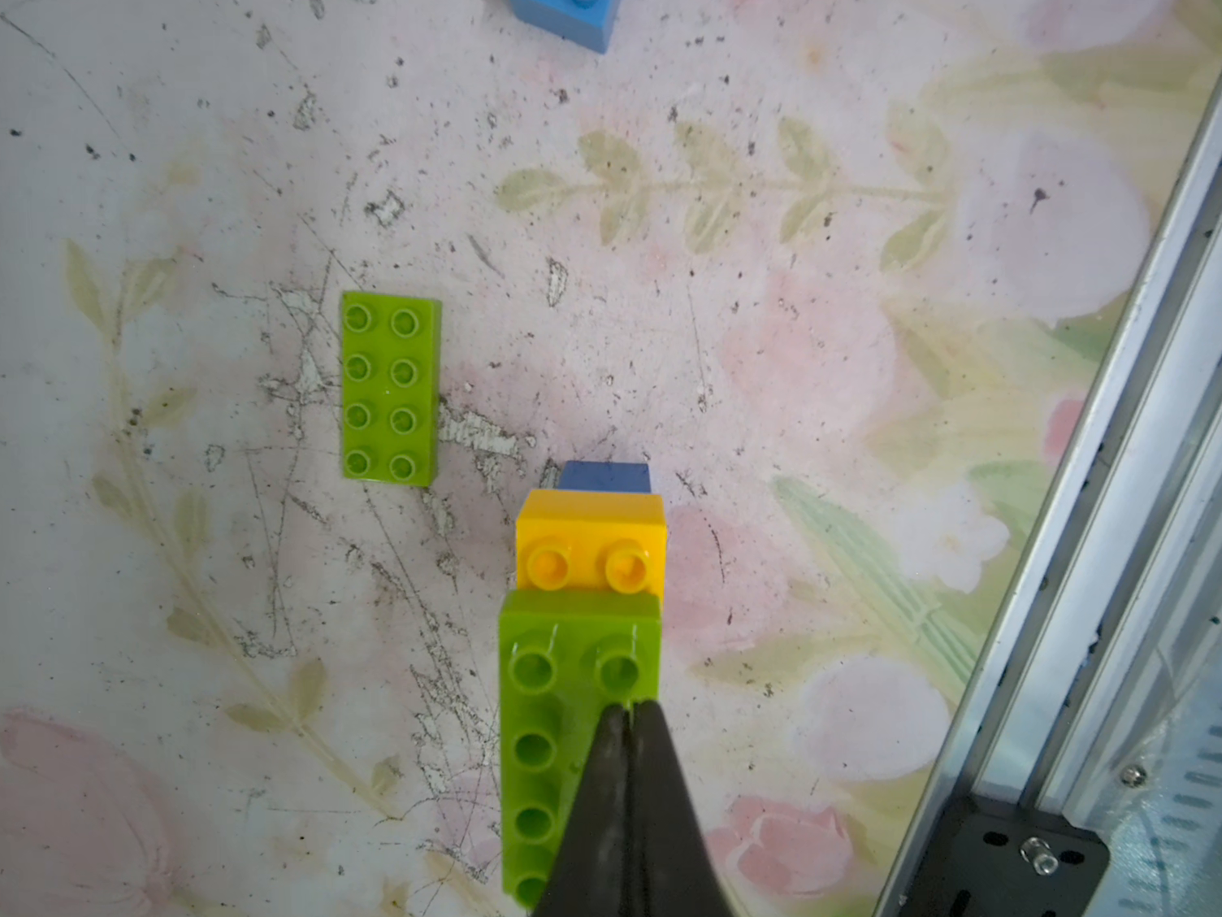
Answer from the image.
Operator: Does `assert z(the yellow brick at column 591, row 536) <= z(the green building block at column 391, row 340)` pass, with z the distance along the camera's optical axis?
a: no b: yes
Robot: b
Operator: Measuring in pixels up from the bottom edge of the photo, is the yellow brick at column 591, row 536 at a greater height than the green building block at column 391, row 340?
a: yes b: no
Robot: b
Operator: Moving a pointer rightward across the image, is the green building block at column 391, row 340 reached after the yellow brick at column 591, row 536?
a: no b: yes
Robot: a
